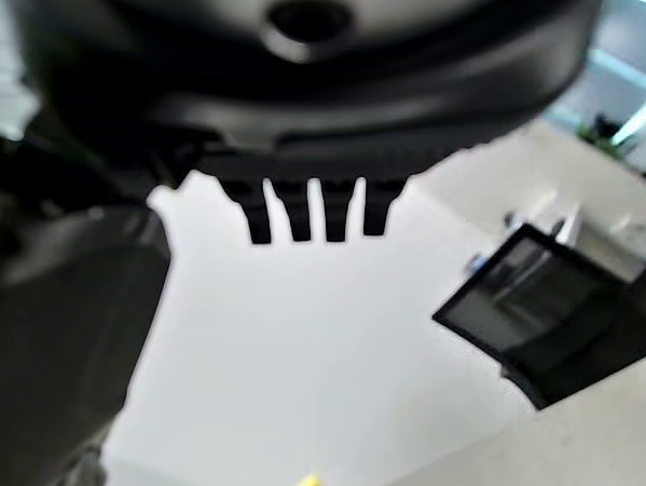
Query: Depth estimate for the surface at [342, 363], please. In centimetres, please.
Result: 110.8 cm.
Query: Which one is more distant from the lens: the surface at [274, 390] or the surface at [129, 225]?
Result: The surface at [274, 390].
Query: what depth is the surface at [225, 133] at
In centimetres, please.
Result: 6.4 cm.
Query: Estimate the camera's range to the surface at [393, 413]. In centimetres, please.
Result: 102.8 cm.
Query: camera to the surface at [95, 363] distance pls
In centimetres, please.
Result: 7.1 cm.
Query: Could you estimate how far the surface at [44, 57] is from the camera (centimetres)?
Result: 5.2 cm.
